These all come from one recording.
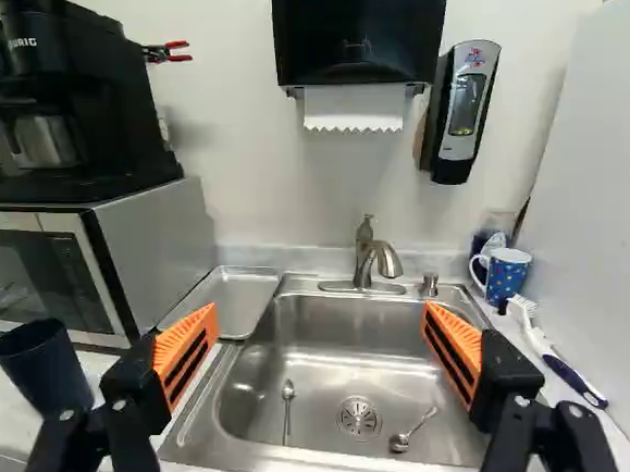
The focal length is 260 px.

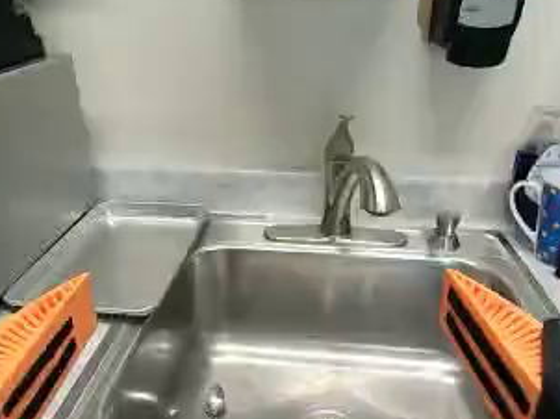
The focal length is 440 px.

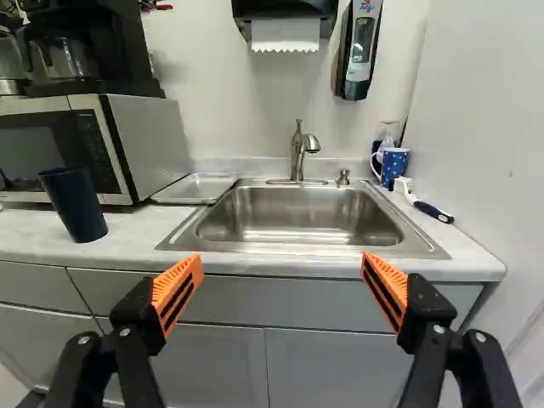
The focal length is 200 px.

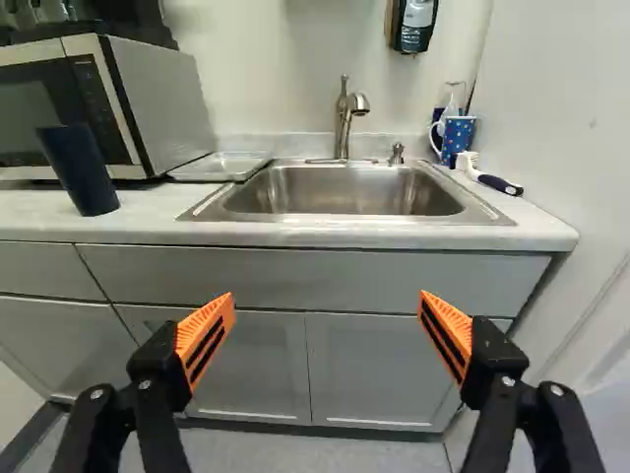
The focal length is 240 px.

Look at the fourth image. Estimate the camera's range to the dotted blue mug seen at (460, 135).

0.688 metres

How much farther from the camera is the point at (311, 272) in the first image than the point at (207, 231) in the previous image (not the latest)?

0.264 metres

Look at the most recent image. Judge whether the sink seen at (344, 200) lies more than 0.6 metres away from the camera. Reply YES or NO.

YES

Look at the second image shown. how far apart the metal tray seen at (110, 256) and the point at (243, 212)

0.252 metres

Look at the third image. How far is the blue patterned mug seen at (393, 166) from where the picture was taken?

0.718 metres

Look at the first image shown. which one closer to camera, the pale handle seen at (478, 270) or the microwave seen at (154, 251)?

the microwave

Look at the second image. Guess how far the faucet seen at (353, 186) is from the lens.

0.687 metres

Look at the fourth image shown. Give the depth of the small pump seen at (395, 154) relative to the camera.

0.763 metres

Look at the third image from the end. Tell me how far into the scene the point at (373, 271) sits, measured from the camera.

0.721 metres

